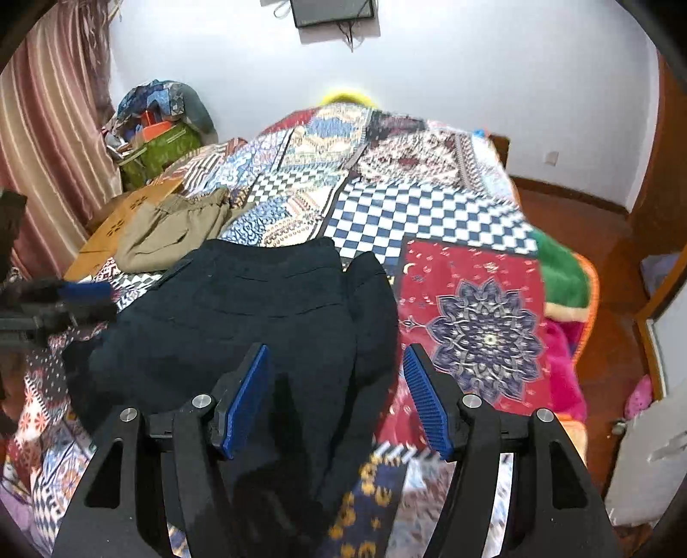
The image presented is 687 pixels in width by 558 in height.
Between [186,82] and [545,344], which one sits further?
[186,82]

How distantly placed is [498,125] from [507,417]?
5.268 feet

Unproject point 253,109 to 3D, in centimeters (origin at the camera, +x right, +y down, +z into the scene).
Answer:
(-49.2, -107.1, 130.0)

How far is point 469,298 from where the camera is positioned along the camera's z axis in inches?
8.97

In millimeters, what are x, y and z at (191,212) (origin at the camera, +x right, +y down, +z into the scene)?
(-258, -132, 417)

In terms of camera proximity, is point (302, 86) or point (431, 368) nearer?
point (431, 368)

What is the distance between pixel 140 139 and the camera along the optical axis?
1.074 metres

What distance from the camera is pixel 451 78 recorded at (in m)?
0.953

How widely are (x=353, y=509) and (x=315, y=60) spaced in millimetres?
1619

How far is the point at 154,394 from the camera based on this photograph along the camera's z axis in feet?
0.514

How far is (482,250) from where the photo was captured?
257mm

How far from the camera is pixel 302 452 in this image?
0.468 ft

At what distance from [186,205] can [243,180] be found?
138mm

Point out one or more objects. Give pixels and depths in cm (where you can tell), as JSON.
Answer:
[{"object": "black pants", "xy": [258, 309], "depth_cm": 21.3}, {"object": "cardboard box", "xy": [125, 219], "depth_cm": 65.3}, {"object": "curtain", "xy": [47, 142]}]

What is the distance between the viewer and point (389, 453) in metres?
0.159

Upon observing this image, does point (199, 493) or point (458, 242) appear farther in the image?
point (458, 242)

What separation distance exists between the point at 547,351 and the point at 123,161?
2044 millimetres

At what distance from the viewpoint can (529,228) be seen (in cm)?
26.1
